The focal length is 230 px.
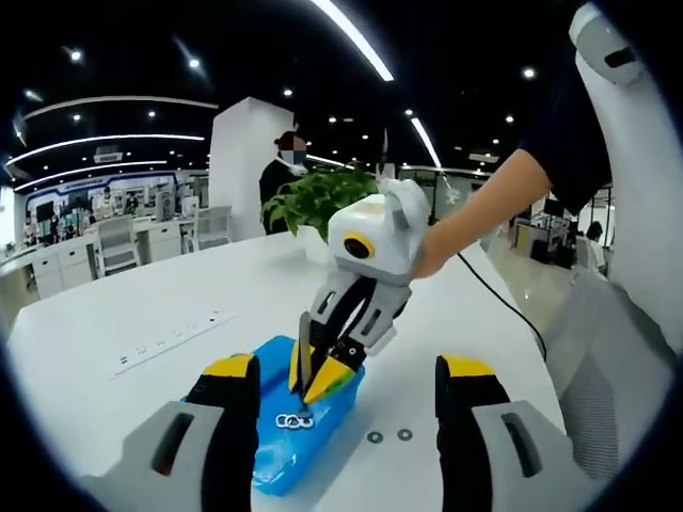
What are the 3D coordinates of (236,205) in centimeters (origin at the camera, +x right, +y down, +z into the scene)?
(-153.3, -71.2, 282.8)

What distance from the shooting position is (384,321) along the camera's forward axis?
0.18m

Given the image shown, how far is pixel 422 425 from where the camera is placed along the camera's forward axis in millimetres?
182

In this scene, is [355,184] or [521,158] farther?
[355,184]

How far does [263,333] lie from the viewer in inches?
13.59

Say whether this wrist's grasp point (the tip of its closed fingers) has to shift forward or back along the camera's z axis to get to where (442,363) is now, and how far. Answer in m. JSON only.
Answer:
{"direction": "back", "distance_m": 0.020}

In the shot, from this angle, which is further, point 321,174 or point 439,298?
point 321,174

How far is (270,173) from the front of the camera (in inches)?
56.84

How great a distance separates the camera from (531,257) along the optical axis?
3865mm

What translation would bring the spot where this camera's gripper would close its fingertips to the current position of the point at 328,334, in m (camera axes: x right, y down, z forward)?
(-0.020, 0.012, 0.078)

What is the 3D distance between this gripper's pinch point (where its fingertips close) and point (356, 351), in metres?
0.06

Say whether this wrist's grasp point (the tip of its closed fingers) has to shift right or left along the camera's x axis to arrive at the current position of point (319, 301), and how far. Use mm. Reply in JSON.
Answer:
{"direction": "left", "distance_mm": 29}

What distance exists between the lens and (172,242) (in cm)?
192.5

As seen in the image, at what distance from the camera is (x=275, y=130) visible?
308.3 centimetres

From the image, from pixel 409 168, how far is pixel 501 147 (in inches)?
99.00

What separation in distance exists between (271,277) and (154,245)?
2151 millimetres

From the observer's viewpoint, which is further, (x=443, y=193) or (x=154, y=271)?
(x=443, y=193)

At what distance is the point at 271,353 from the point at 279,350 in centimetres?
1.1

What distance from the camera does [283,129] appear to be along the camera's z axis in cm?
321.2

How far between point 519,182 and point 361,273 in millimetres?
227

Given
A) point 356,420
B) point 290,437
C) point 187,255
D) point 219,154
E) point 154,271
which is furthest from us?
point 219,154

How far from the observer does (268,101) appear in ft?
9.27

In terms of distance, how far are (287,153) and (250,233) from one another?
5.979 ft

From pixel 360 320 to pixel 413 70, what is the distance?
3517 mm

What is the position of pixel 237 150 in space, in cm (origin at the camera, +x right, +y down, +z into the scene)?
(-154.9, -150.2, 269.0)

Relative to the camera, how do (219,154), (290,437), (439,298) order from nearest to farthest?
(290,437), (439,298), (219,154)

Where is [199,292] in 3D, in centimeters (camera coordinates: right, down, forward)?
(-36.2, 9.0, 46.4)
